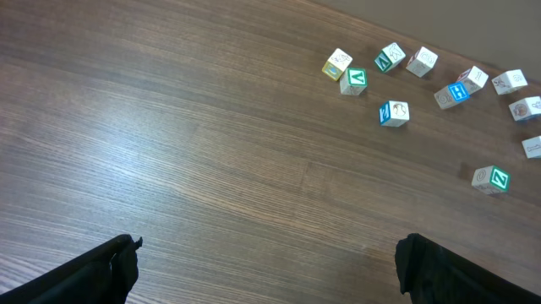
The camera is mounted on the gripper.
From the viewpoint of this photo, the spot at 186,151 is 37.6 centimeters away.
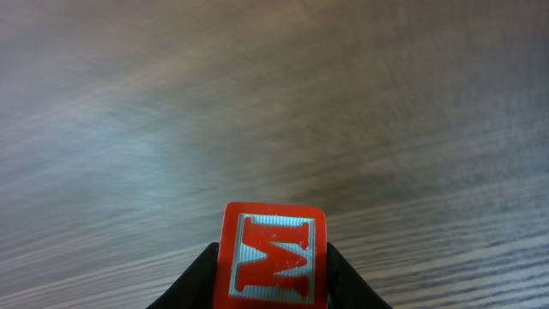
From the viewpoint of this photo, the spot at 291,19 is 12.8 centimeters away.
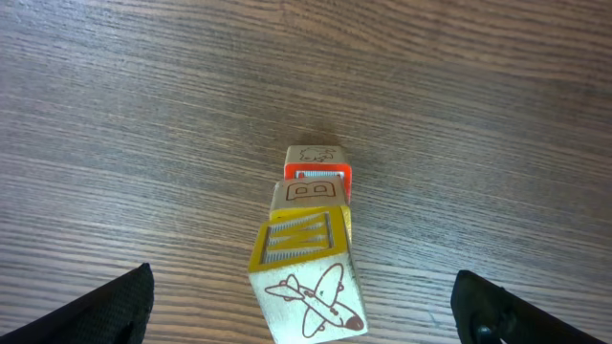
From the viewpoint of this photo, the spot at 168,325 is 21.2 centimeters away.
